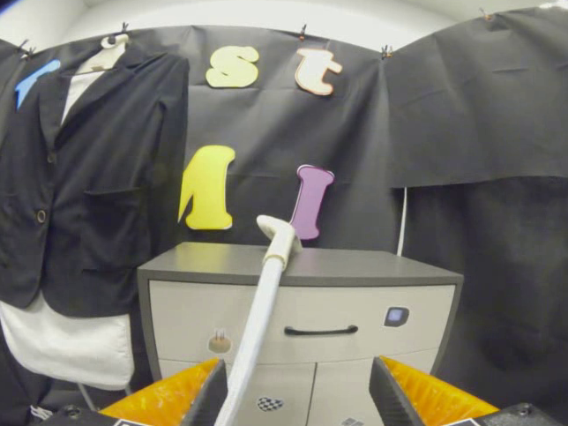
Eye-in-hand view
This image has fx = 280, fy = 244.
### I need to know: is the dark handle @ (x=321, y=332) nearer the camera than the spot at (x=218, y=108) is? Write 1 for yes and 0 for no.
1

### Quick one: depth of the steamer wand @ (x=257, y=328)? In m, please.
About 0.292m.

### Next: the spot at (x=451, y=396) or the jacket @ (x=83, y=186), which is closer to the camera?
The spot at (x=451, y=396), I think.

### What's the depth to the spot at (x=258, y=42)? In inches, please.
About 38.4in from the camera.

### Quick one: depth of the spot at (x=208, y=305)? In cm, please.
The depth is 36.0cm.

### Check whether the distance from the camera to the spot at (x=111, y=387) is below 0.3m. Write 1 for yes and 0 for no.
0

